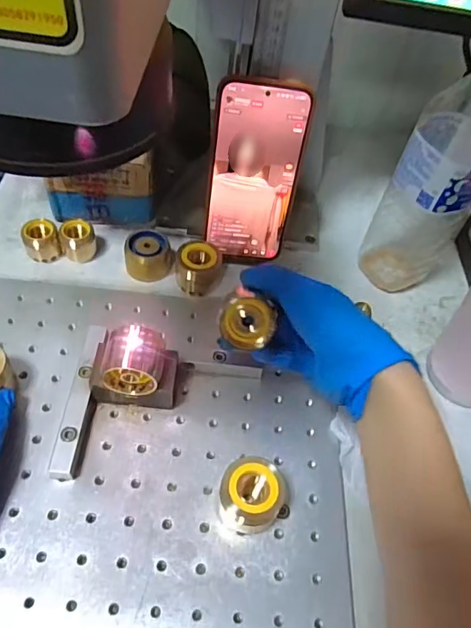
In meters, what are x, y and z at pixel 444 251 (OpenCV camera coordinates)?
(0.221, -0.066, 0.518)

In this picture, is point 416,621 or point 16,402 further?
point 16,402

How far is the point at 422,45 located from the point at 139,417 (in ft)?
2.086

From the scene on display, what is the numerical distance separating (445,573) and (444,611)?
0.74 inches

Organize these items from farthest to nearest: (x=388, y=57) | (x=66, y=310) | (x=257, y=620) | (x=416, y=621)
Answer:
(x=388, y=57), (x=66, y=310), (x=257, y=620), (x=416, y=621)

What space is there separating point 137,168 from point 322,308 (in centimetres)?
23.4

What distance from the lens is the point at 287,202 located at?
437 millimetres

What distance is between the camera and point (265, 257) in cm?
47.8

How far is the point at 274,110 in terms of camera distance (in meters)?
0.386

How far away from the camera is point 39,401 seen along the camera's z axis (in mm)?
367

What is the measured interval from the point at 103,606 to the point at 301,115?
1.216ft

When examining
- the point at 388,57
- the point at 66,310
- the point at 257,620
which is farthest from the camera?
the point at 388,57

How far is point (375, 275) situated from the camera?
1.599 feet

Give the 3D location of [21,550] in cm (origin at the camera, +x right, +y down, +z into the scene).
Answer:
(-13.4, 14.8, 30.6)

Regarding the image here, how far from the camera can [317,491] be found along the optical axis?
0.349m

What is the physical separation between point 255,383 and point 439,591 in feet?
0.610

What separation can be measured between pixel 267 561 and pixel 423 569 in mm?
97

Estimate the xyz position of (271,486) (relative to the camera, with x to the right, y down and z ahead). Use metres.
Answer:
(0.023, 0.110, 0.312)

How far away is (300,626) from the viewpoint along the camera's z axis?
0.977ft

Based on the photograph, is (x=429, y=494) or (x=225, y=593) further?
(x=225, y=593)

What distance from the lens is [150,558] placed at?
31.1 centimetres

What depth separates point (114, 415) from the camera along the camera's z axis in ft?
1.204

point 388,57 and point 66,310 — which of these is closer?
point 66,310
